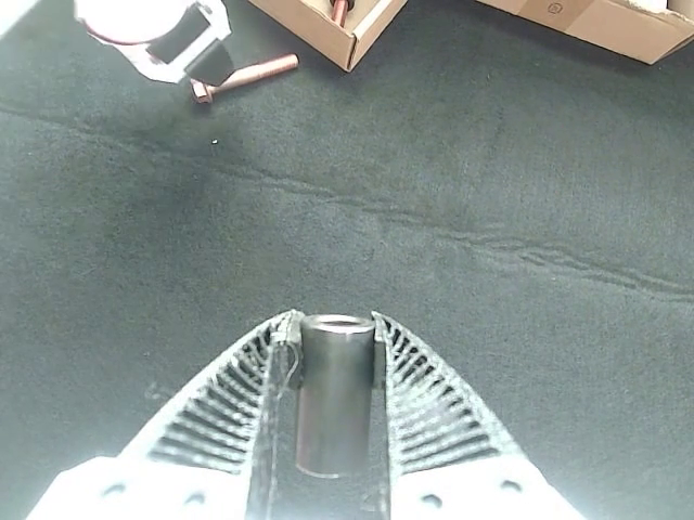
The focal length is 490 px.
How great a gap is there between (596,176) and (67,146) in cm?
38.4

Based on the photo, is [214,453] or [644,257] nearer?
[214,453]

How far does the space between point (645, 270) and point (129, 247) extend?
368 mm

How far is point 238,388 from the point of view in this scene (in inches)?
4.13

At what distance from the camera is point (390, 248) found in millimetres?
345

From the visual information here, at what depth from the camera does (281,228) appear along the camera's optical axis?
336mm

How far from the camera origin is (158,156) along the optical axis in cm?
33.6

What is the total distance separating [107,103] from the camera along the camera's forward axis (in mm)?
340

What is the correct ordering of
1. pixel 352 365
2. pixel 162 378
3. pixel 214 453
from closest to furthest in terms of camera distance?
pixel 214 453
pixel 352 365
pixel 162 378

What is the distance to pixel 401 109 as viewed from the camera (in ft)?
1.221

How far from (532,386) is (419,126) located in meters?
0.202

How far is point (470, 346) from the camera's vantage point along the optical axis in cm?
33.6

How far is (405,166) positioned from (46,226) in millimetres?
243

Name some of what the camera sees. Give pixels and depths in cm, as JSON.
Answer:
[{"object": "dark metal sleeve", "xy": [333, 404], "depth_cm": 13.1}]

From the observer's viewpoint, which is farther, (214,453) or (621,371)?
(621,371)

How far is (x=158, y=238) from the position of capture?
1.058ft

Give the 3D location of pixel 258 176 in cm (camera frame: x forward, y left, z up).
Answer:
(34.3, 6.0, 5.4)

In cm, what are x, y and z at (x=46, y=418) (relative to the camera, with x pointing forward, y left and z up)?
(28.7, 17.3, -9.6)
